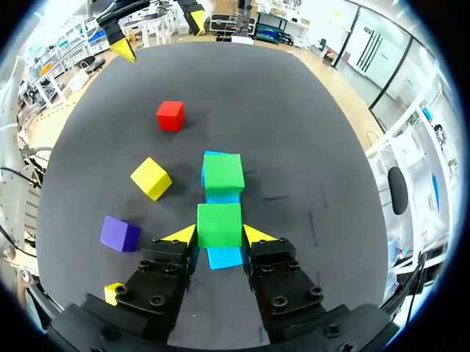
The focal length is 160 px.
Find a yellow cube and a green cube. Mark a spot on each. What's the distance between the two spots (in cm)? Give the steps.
Yellow cube: at (150, 177), depth ~ 14.1 cm
Green cube: at (219, 220), depth ~ 9.2 cm
Offset in the image plane ~ 7.4 cm
Depth offset = 14.1 - 9.2 = 4.9 cm
Straight-line distance = sqrt(offset in the image plane**2 + depth offset**2) = sqrt(7.4**2 + 4.9**2) = 8.9 cm
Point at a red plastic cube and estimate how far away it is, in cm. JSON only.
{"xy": [170, 114], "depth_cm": 18.2}
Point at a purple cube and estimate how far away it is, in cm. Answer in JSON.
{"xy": [120, 235], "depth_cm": 11.2}
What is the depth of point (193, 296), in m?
0.119
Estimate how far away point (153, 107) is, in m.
0.225
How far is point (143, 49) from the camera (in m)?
0.357
